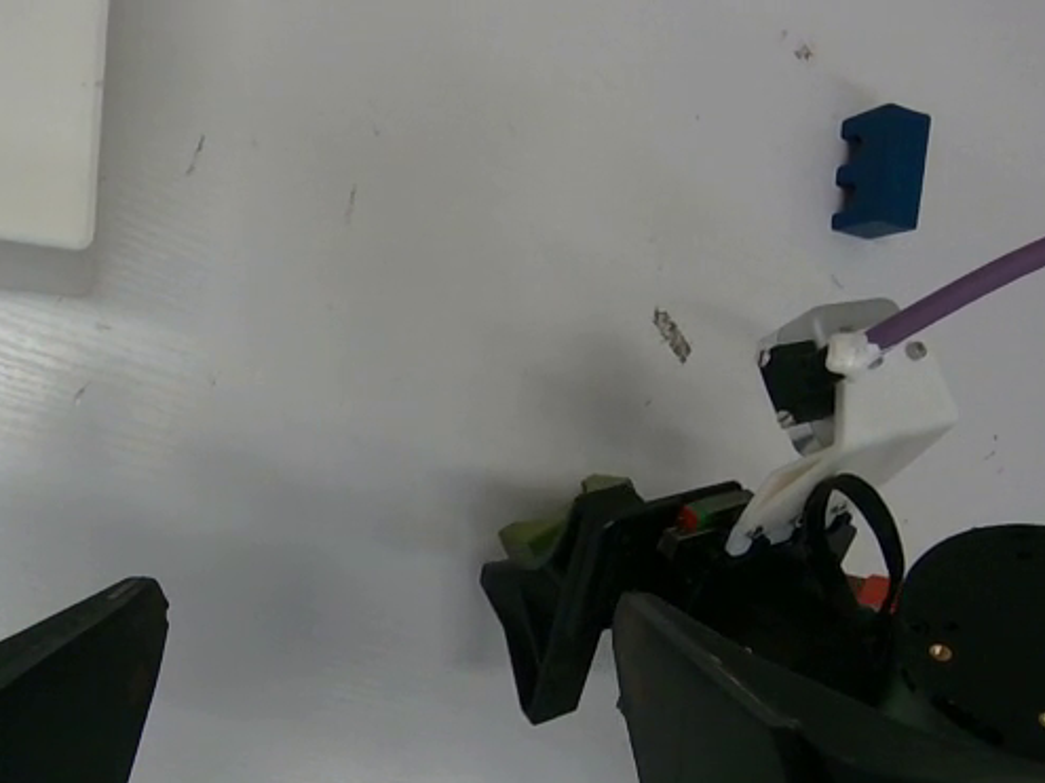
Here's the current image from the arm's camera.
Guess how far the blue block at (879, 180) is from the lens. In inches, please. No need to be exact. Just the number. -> 17
